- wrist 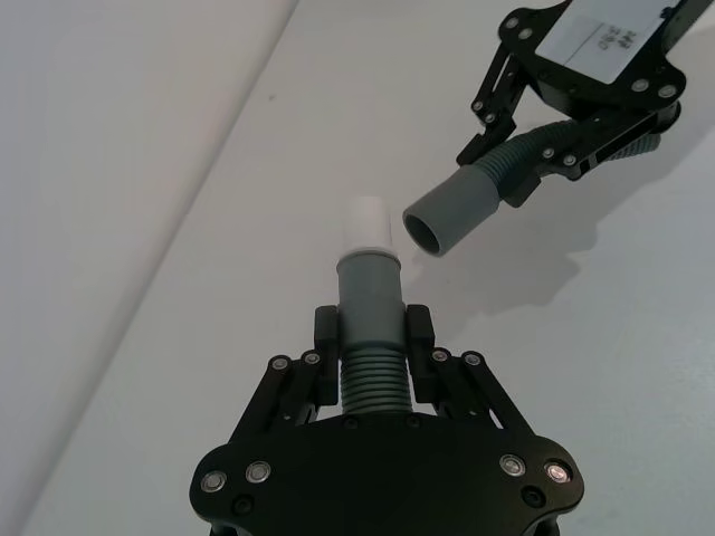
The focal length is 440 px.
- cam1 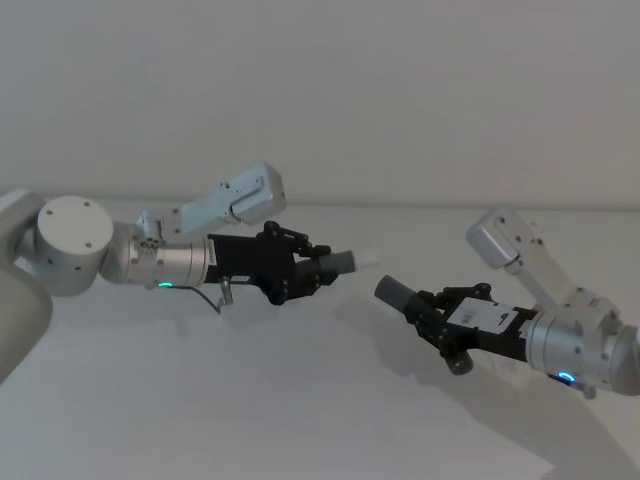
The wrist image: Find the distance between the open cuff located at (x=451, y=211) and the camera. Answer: 17.4cm, roughly.
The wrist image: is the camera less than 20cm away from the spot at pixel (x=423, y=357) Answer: Yes
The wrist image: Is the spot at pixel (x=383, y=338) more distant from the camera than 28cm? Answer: No
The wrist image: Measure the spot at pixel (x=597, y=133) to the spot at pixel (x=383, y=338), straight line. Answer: Looks like 11.0cm.
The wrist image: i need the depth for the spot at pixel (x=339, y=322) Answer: Close to 16.1cm.
